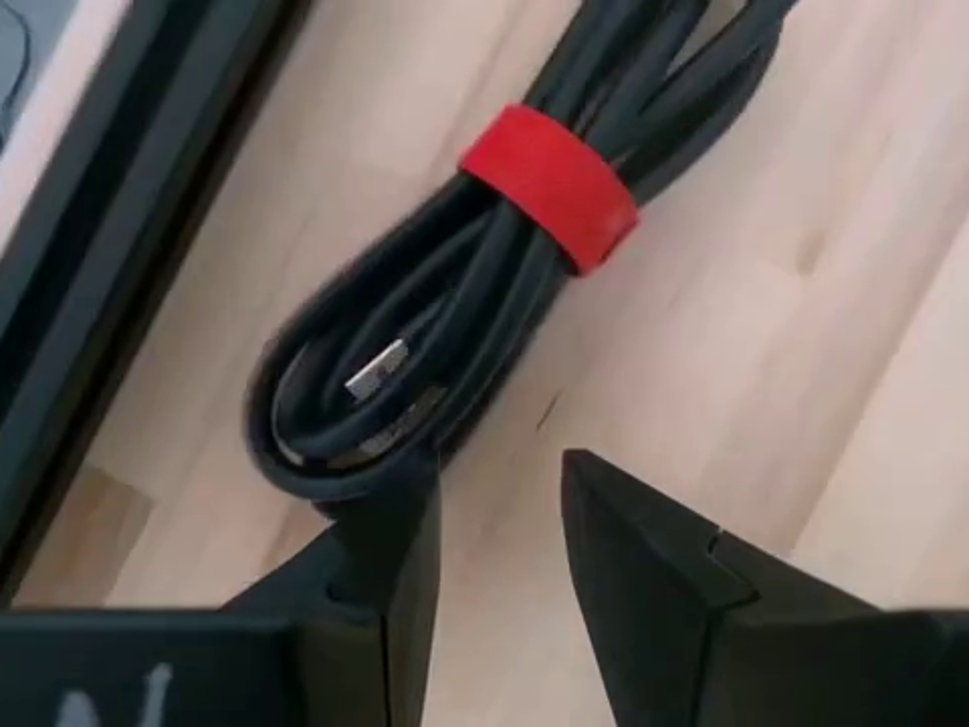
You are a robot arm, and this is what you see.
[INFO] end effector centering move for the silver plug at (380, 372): 2 cm left; 2 cm up
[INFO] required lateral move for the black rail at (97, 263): Left
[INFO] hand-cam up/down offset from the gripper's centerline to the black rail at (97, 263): 4 cm up
